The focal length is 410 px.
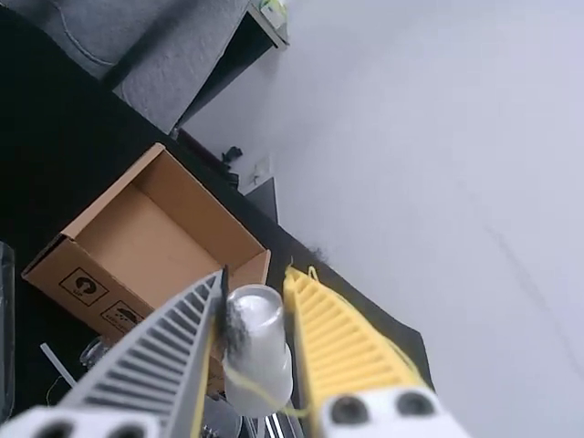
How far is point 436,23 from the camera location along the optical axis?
1.063 metres

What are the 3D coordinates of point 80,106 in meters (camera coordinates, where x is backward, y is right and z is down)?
(-0.403, -0.195, -0.104)

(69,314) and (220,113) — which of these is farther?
(220,113)

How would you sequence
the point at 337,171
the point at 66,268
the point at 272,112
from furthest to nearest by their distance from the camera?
1. the point at 272,112
2. the point at 337,171
3. the point at 66,268

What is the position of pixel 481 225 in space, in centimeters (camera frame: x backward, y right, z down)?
(-76.1, 36.5, 2.2)

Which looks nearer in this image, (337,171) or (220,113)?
(337,171)

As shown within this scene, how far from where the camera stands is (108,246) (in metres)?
0.332

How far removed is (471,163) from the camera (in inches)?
32.50

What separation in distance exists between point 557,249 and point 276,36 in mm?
1247

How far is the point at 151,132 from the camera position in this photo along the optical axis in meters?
0.477

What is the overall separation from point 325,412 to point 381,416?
10 millimetres

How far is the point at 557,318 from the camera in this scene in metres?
0.621

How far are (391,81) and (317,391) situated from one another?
3.683 feet

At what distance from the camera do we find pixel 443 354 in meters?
0.730

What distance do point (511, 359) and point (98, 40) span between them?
76.5 cm

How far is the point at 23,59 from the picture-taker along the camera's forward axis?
37.5 cm

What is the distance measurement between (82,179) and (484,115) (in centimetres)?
78.2

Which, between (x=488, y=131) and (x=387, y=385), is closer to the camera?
(x=387, y=385)

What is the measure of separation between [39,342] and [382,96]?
1.030 metres

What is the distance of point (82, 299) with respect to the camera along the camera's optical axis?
263mm

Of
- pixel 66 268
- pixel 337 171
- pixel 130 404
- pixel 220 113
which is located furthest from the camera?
pixel 220 113

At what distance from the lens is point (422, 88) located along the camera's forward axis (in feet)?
3.305

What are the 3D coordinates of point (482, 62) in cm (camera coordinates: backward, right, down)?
(-90.6, 43.6, -32.9)
